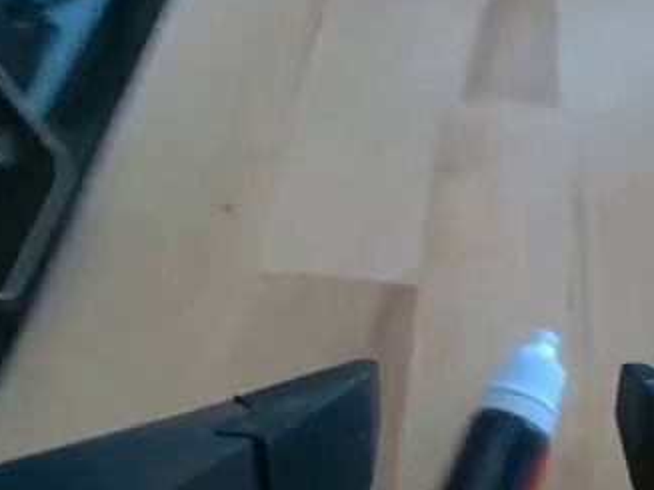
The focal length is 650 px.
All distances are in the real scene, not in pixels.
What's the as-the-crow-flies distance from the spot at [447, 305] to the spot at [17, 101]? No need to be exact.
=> 111 mm
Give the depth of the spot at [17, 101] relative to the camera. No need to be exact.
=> 165 mm
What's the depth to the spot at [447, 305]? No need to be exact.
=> 160 mm
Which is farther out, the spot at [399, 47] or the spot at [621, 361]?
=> the spot at [399, 47]
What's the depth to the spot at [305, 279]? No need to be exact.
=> 168 mm
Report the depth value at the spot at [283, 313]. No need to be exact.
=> 163 mm
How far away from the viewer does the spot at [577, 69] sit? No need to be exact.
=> 202 mm
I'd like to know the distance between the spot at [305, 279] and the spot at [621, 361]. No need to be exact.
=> 82 mm
